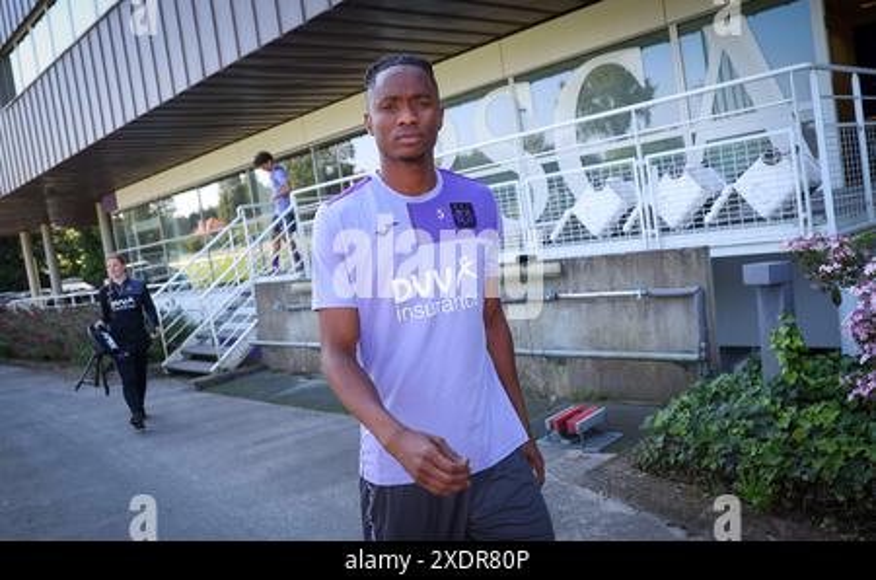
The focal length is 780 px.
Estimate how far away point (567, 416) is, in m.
5.441
